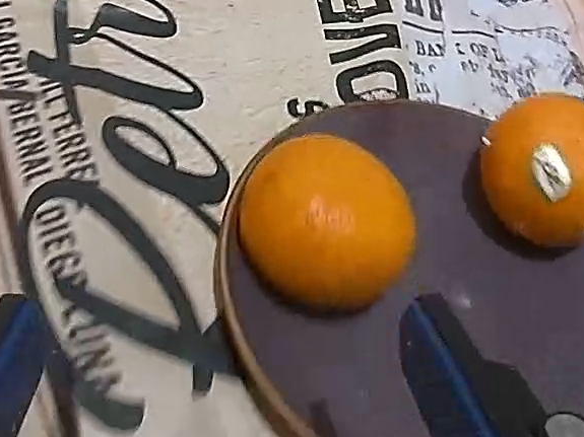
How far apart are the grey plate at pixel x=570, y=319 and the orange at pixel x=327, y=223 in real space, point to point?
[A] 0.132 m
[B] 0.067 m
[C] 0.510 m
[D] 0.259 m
A

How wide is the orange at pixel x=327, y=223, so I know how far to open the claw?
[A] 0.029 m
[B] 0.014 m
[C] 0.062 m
C

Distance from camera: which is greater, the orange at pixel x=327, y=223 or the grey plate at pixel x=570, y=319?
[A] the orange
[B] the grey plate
B

